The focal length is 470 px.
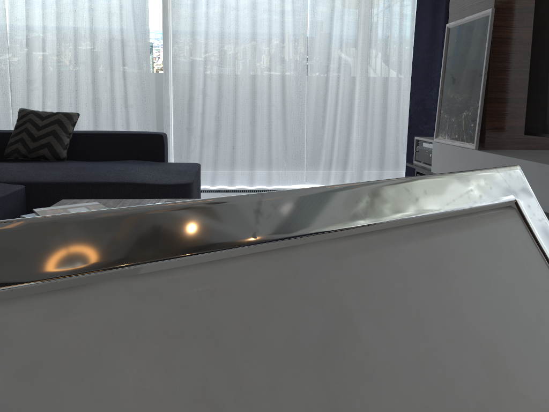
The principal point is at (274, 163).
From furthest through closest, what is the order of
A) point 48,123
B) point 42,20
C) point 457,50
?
point 42,20 > point 48,123 > point 457,50

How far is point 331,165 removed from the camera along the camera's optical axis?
4079mm

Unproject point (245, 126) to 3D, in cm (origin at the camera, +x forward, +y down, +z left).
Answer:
(401, -32, 25)

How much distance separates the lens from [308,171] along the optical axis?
4087mm

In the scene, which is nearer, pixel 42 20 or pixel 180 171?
pixel 180 171

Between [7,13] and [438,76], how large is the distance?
3.55 m

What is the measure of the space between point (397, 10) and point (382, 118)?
0.91 metres

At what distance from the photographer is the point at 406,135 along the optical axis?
4.15 m

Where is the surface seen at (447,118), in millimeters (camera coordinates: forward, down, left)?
(2765, -262, -1009)

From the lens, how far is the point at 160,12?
13.0ft

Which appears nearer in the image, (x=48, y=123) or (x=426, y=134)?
(x=48, y=123)

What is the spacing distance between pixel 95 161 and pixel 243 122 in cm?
131

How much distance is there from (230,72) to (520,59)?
7.36 feet

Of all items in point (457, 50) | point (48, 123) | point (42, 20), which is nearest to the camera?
point (457, 50)

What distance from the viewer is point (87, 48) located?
3869 millimetres

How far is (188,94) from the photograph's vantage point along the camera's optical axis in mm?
3872

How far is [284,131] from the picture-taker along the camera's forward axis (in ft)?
13.1

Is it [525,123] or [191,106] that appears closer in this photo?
[525,123]

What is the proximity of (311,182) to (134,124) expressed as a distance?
1.57 metres

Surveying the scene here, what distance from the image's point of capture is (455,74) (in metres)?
2.69

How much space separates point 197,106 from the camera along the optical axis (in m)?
3.95

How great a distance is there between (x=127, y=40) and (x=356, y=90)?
1938 mm

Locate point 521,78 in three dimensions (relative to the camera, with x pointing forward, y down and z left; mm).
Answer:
(2400, -434, -1254)
